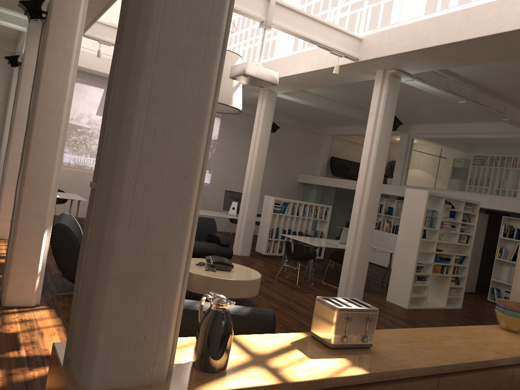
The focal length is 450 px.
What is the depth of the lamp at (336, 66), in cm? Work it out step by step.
Edge pixels: (339, 57), (334, 74)
True span ≈ 35.6 cm
Span in the image = √((339 - 334)² + (74 - 57)²) = 18 px
Depth = focal length · true span / span in the image = 450 · 35.6 / 18 = 890.0 cm
